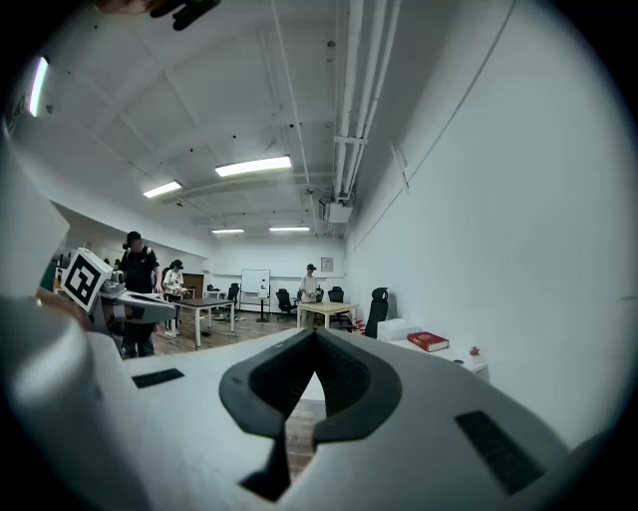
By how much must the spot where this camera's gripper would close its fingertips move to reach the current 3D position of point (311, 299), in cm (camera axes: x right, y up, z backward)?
(-10.4, -110.7, -358.4)

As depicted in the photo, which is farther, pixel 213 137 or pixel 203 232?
pixel 203 232

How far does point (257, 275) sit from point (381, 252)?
194.36 inches

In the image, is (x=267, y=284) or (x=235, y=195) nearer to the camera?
(x=235, y=195)

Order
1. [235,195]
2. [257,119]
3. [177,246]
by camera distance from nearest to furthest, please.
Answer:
[257,119]
[235,195]
[177,246]

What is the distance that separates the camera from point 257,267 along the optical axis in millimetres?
5886

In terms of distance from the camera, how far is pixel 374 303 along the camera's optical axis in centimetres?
184.3

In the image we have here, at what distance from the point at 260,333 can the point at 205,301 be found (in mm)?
1485

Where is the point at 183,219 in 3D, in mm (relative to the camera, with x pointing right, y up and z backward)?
(-4937, 1297, -4514)

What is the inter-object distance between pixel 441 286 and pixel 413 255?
0.449 m

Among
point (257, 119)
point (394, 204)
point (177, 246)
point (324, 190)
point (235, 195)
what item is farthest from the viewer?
point (177, 246)

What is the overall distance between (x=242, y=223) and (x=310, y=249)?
9.025 feet

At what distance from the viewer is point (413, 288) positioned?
1265 mm

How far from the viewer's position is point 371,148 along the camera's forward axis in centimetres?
222.1

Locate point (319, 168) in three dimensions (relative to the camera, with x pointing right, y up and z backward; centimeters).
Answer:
(7.8, 188.8, -307.0)

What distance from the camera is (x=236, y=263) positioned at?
596.7cm

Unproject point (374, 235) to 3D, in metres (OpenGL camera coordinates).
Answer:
(0.981, 0.314, -2.431)

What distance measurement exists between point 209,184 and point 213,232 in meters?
2.195

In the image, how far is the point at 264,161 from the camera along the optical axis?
187.9 cm

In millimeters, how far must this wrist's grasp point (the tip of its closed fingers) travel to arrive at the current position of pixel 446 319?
1200

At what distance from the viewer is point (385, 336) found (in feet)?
3.765

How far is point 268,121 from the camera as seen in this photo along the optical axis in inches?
77.27

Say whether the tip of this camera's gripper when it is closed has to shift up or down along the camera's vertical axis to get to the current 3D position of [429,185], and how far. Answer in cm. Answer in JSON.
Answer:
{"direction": "up", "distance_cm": 60.1}

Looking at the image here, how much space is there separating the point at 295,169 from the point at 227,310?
5.626m

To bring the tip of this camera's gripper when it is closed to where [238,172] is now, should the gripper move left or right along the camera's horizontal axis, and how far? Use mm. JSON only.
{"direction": "left", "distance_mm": 1202}

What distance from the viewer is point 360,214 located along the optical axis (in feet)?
11.015

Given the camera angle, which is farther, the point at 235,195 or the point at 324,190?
the point at 235,195
